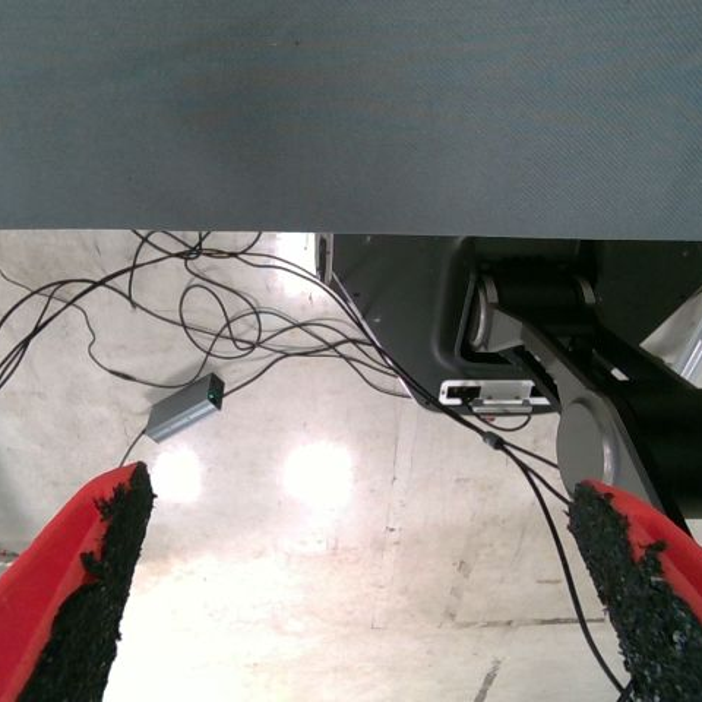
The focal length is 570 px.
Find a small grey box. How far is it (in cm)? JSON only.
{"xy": [185, 411], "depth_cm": 138.1}
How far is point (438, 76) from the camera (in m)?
0.177
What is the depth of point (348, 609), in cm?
223.2
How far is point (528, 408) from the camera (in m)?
1.033
